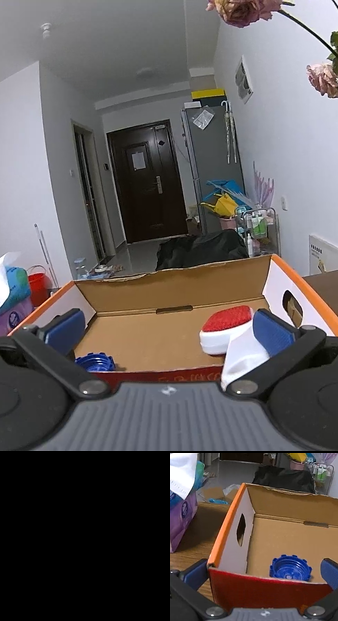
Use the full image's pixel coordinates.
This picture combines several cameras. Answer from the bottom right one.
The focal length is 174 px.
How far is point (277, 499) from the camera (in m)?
0.346
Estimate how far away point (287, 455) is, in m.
2.522
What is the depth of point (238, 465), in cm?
402.2
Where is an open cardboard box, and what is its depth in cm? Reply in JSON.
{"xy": [229, 530], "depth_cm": 19.3}
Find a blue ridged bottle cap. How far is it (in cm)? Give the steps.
Position in the image: (291, 568)
Edge pixels: (270, 564), (311, 569)
Span in pixels = √((311 - 270)² + (569 - 564)²) = 41 px
Real span ≈ 5.4 cm
Distance from the camera = focal length × real span / span in pixels = 174 × 5.4 / 41 = 22.9 cm
